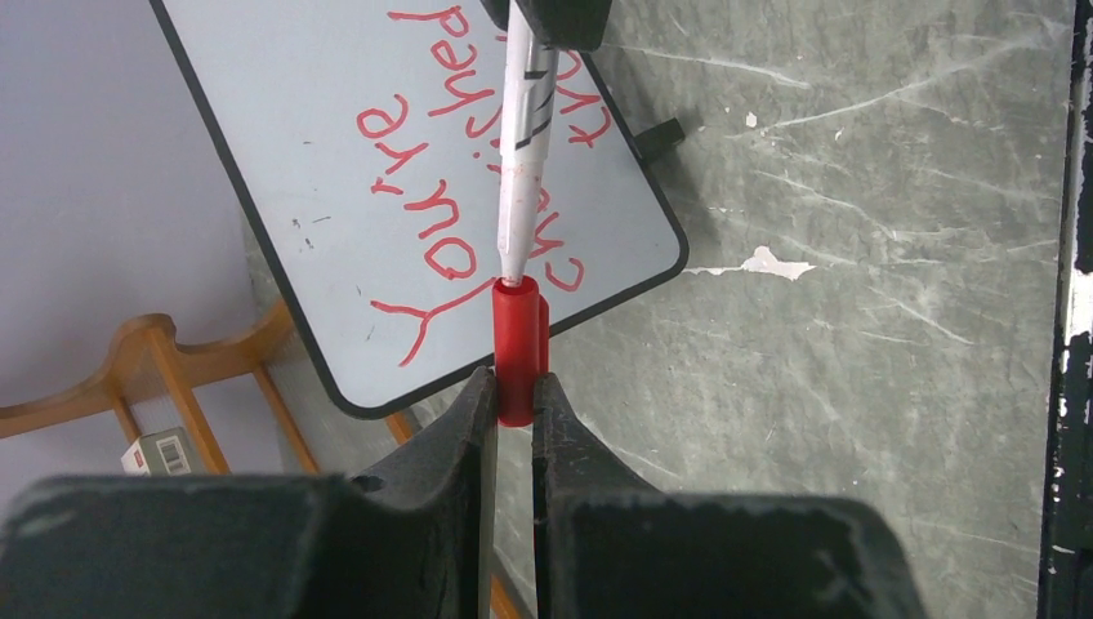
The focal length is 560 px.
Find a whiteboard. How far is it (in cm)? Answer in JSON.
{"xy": [284, 129], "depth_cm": 27.6}
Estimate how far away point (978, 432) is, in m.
0.279
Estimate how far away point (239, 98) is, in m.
0.273
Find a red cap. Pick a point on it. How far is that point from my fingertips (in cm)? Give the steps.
Where the fingertips would meet: pixel (522, 378), depth ≈ 14.9 cm
Red cap: pixel (520, 335), depth ≈ 13.1 cm
Ahead = object depth - fingertip depth = 13.1 - 14.9 = -1.8 cm
Right of the fingertips ≈ 0.0 cm
Down from the fingertips ≈ -1.2 cm
Total distance = sqrt(ahead^2 + right^2 + down^2) = sqrt((-1.8)^2 + 0.0^2 + (-1.2)^2) = 2.2 cm
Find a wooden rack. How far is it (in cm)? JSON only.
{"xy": [129, 342], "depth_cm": 45.0}
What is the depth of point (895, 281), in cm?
28.8
